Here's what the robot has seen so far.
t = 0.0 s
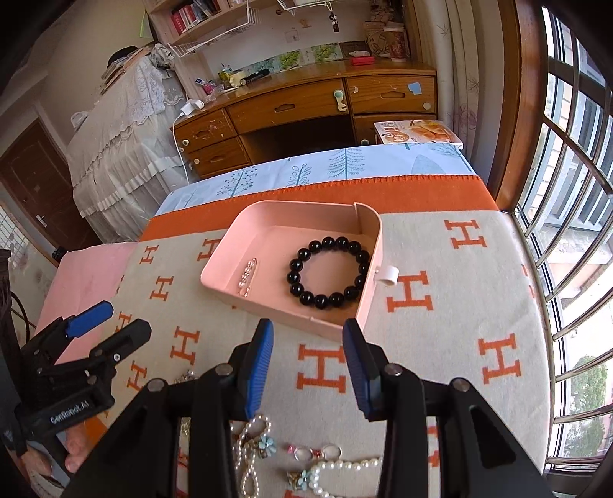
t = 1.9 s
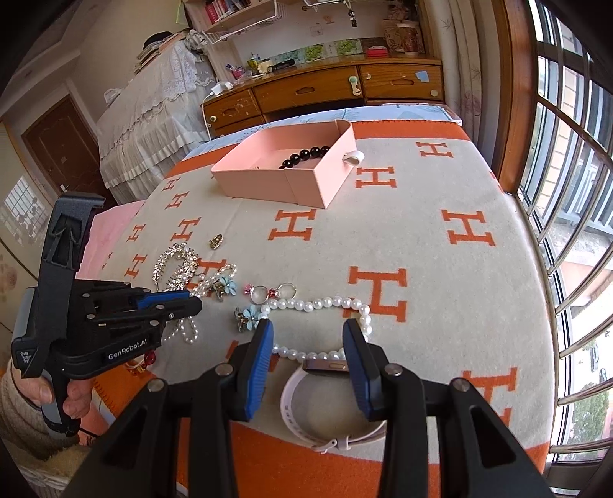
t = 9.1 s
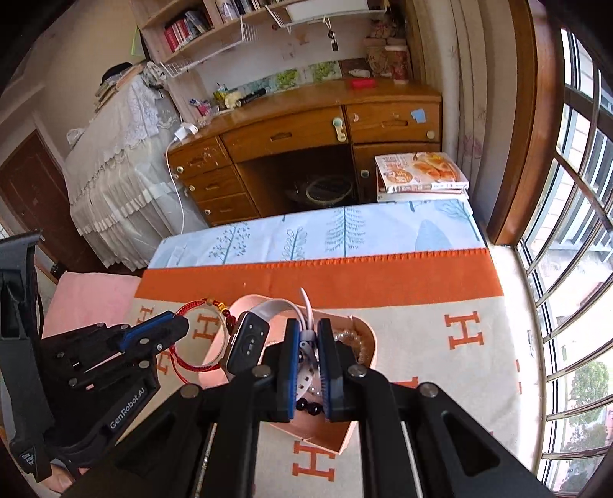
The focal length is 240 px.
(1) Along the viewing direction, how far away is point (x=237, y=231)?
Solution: Estimated at 43.7 centimeters.
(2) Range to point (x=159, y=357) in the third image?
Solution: Looks like 30.8 centimeters.
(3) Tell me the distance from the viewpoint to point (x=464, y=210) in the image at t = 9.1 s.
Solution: 32.2 centimeters, roughly.
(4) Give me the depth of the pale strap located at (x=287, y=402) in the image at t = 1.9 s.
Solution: Roughly 13.1 centimeters from the viewpoint.
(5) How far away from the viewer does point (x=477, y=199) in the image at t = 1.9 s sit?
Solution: Point (x=477, y=199) in the image at t = 1.9 s sits about 19.1 centimeters away.
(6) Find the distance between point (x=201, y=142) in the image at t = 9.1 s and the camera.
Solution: I'd say 81.9 centimeters.
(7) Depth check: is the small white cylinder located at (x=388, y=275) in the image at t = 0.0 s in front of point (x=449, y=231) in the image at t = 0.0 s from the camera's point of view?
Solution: yes
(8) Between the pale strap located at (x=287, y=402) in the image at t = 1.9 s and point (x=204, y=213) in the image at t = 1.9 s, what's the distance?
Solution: My estimate is 27.9 centimeters.
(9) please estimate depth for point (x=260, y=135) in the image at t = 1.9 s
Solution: That's 33.9 centimeters.
